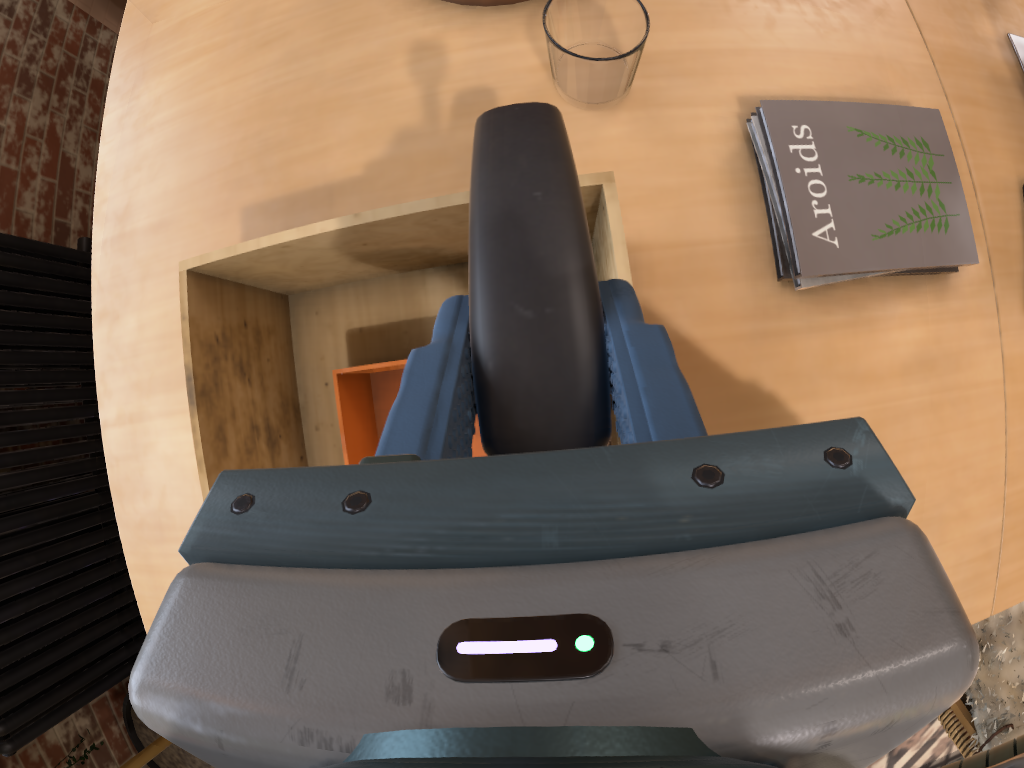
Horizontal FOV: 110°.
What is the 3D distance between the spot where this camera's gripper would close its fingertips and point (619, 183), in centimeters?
30.4

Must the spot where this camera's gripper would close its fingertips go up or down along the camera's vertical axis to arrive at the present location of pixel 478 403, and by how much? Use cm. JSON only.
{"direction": "down", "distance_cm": 2.6}

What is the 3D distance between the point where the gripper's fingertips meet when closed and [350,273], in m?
0.28

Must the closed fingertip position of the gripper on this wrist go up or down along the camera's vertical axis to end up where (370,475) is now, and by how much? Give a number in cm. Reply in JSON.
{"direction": "down", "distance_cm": 3.5}

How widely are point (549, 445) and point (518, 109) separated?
0.418 ft

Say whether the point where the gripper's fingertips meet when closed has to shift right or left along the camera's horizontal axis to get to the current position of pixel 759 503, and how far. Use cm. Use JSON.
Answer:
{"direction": "right", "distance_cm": 2.4}

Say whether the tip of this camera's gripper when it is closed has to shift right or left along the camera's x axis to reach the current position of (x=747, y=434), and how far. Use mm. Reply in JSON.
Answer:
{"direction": "right", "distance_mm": 27}

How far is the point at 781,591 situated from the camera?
52mm

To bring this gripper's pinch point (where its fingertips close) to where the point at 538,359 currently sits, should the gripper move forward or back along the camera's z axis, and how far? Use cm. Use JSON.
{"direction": "back", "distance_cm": 3.3}

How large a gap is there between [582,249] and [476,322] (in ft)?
0.12

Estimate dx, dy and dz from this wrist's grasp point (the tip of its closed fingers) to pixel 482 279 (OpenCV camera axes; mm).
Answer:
(-16, -7, -21)

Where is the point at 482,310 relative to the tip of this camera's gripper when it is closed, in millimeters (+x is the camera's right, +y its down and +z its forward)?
(-16, 2, -25)

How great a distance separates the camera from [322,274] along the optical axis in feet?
1.28

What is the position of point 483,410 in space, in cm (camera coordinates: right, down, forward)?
(-0.7, 0.7, 13.0)

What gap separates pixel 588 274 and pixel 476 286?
0.03 m

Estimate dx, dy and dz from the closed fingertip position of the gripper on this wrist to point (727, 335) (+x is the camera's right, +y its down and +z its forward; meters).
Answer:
(0.168, -0.019, 0.249)

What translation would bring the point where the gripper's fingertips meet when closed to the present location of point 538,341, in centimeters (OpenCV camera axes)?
(-0.2, 1.1, -3.1)

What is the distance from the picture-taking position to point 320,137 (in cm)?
44.3

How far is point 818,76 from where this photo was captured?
392 mm

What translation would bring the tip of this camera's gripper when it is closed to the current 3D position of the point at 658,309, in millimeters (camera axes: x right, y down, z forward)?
(110, -39, 254)
